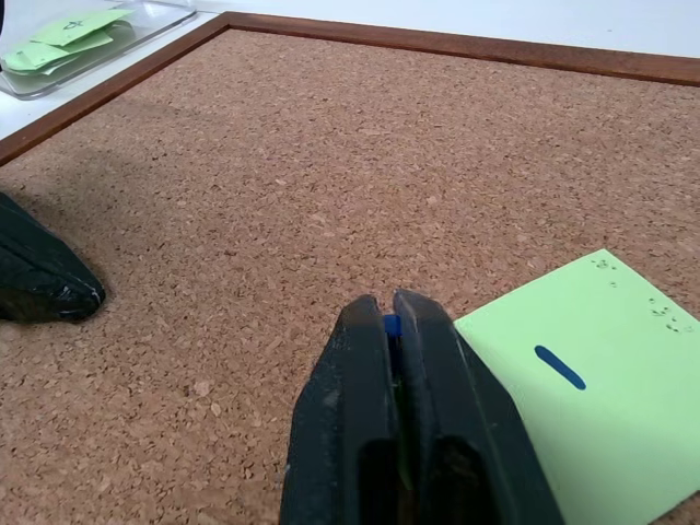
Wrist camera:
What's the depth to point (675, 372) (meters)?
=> about 0.089 meters
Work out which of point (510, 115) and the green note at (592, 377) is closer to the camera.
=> the green note at (592, 377)
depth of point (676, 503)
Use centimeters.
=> about 7.5 centimeters
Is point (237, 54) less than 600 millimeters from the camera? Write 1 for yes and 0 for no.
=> 1
